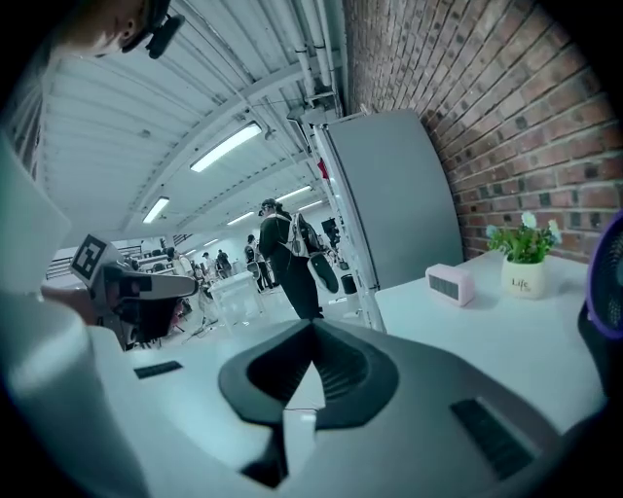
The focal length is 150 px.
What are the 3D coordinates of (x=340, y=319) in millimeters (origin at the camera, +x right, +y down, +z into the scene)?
(337, 804, 1564)

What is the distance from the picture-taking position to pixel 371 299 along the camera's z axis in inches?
25.97

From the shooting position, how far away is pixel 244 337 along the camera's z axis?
1643 millimetres

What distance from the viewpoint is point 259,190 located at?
3.85 m

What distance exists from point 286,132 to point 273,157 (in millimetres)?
725

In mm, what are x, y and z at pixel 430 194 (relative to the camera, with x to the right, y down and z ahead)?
(553, -252, 546)

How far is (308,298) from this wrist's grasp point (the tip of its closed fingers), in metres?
1.39

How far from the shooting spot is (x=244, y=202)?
391.6 cm

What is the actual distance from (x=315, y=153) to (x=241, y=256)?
12.000ft

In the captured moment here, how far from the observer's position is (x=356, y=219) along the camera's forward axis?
0.63 metres

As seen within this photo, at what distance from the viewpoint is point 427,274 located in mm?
347

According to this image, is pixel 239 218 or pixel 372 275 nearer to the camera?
pixel 372 275

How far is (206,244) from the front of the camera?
4083 millimetres

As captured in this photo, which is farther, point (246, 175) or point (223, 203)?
point (223, 203)

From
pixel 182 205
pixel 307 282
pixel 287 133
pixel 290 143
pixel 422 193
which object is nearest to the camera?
pixel 422 193

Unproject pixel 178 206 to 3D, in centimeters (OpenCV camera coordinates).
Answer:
(-347.4, -111.2, 305.0)

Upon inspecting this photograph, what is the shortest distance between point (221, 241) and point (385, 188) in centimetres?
459.2

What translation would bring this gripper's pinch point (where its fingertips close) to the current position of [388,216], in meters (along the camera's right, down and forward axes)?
(0.354, -0.197, 0.494)

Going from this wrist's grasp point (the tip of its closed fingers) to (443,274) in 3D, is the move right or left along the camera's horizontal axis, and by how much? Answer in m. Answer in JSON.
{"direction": "right", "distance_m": 0.330}

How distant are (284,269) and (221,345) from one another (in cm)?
154.7

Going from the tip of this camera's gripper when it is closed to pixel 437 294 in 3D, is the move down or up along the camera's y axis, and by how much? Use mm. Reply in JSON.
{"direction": "down", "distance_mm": 69}

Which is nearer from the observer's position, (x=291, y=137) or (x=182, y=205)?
(x=291, y=137)

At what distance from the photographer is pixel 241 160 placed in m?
2.54

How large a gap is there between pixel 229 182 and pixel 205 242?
6.999 feet

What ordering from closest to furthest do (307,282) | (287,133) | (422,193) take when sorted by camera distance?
1. (422,193)
2. (307,282)
3. (287,133)

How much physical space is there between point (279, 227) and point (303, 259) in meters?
0.37

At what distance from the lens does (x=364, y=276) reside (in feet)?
2.19
